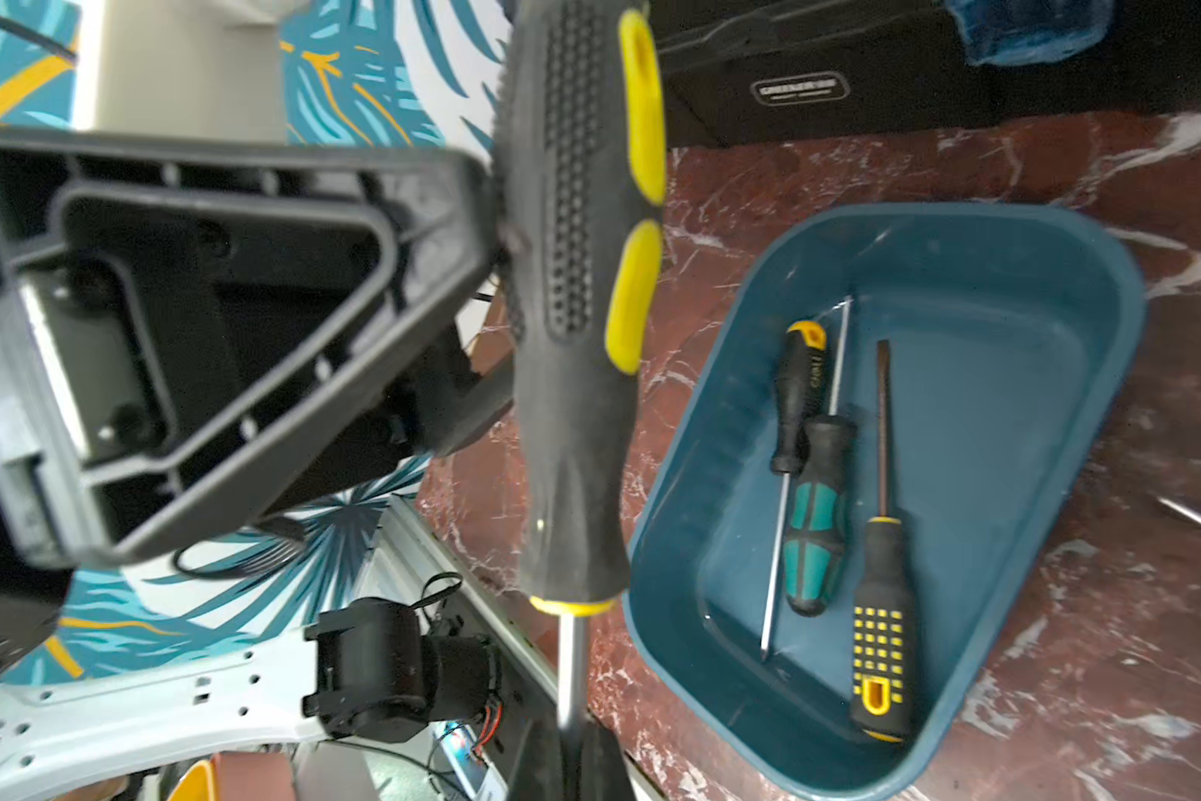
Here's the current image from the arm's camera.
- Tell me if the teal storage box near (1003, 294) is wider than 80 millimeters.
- Yes.
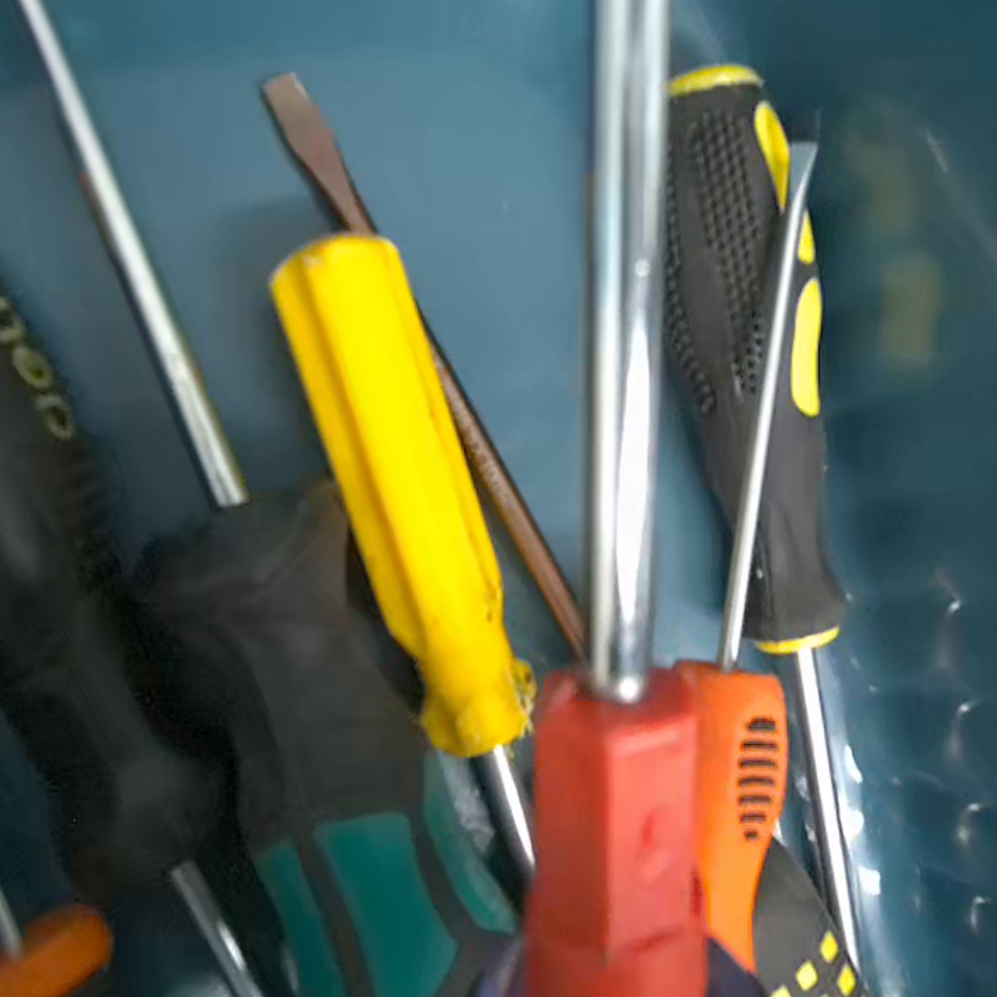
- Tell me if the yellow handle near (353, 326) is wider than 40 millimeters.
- No.
